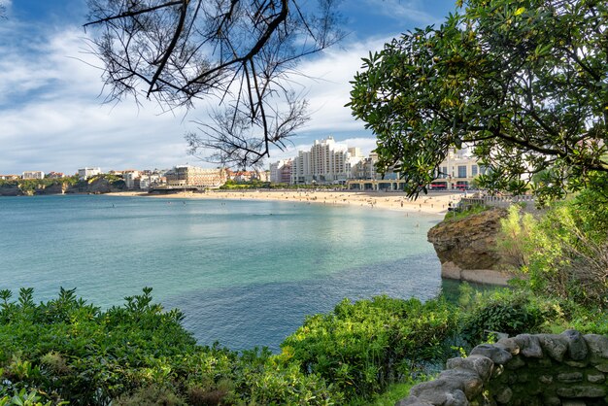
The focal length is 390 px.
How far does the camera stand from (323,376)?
632 cm

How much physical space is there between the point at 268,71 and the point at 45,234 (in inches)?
2478

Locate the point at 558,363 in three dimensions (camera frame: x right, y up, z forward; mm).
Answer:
(3000, -1891, 4582)

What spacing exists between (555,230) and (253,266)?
22067 millimetres

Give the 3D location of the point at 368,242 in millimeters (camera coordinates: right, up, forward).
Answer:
(6723, -4094, 40531)

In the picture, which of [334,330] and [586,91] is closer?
[586,91]

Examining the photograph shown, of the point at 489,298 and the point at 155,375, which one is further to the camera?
the point at 489,298

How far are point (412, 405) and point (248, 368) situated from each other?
184 centimetres

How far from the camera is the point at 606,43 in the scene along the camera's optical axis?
3.59 metres

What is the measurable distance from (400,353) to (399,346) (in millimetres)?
159

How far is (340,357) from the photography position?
6730mm

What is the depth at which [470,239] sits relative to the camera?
23.3 meters

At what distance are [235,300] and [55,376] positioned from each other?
17925 millimetres

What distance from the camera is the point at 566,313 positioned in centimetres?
884

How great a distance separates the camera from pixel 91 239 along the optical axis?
4947 centimetres

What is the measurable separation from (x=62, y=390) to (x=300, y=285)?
20671 mm

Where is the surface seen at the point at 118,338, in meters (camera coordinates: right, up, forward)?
(-2.12, -1.55, 4.45)

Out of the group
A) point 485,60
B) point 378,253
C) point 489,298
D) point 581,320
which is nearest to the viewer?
point 485,60

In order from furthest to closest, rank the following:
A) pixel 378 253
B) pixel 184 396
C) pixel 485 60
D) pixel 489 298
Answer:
pixel 378 253 > pixel 489 298 > pixel 184 396 > pixel 485 60

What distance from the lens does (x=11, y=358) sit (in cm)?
365

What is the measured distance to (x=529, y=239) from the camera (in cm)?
1539

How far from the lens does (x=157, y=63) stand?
359 cm

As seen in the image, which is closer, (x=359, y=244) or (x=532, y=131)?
(x=532, y=131)
